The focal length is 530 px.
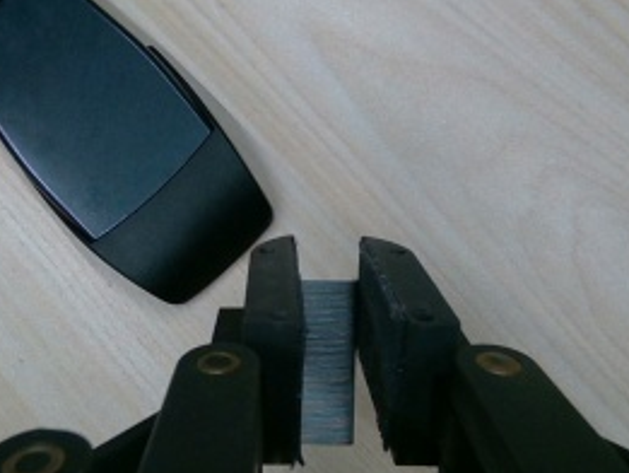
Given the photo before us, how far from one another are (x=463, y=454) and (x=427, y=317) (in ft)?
0.060

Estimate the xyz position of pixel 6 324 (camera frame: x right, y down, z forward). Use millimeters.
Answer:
(-89, 25, 145)

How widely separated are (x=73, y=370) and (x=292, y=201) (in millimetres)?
78

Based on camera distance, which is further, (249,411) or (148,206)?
(148,206)

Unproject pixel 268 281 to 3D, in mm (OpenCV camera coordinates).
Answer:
(-7, 7, 82)

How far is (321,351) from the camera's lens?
9.1 centimetres

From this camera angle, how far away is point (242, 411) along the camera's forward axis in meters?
0.059

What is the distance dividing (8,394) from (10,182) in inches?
2.44

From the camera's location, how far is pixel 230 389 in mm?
63

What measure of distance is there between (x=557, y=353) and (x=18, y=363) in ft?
0.488

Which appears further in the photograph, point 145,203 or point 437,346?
point 145,203

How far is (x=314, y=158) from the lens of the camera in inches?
5.85

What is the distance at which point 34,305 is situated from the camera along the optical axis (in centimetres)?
14.6

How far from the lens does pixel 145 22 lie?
6.12 inches

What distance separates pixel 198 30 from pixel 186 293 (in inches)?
3.07

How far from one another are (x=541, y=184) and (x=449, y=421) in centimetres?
9.3

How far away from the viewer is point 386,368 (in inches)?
3.07

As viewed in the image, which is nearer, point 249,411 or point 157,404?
point 249,411

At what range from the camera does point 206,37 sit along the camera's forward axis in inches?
6.07

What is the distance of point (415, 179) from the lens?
0.482 ft

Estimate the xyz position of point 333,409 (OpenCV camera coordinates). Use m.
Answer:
(0.003, 0.030, 0.090)
